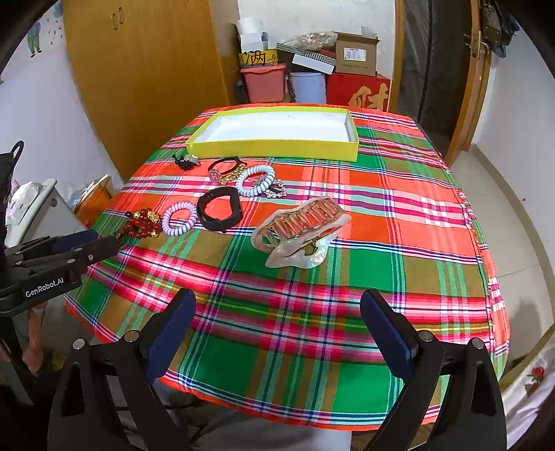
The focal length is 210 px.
**Question:** In this image, which is closer: pixel x=181, y=88 or pixel x=185, y=303?
**Answer:** Pixel x=185, y=303 is nearer.

**Question:** What distance is pixel x=275, y=261 from the camera at? Roughly is fine.
**Answer:** 166 millimeters.

**Question:** In this picture, how far from the camera is pixel x=345, y=306? Roughly is fine.
**Answer:** It's 167 millimeters away.

